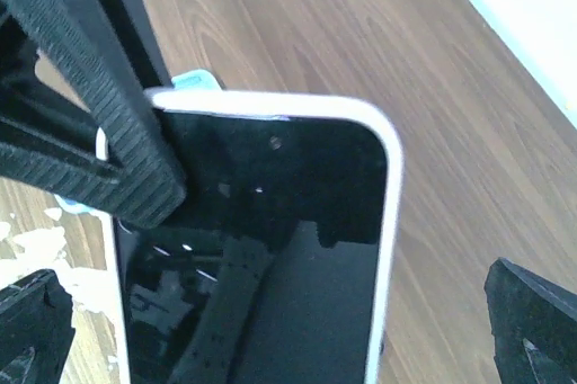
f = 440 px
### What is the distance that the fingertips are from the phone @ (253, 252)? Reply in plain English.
From the fingertips, the distance to the phone @ (253, 252) comes to 1.9 centimetres.

